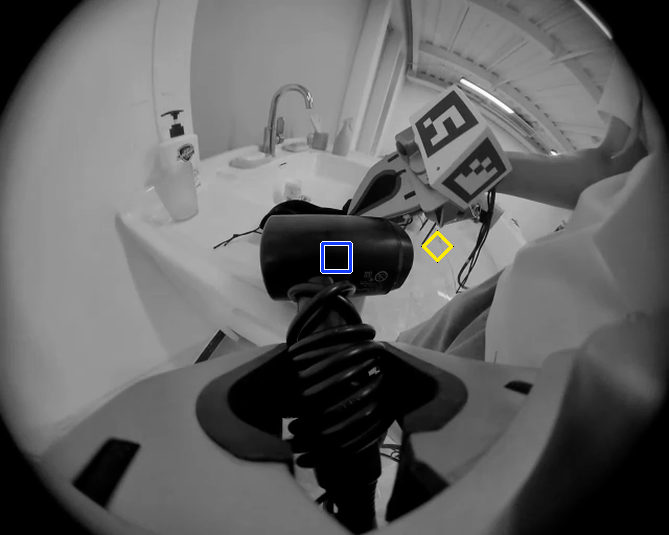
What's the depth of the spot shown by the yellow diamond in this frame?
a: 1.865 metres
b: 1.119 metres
a
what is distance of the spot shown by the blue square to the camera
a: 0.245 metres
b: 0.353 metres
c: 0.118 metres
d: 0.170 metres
c
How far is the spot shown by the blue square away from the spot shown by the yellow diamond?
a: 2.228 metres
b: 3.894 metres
a
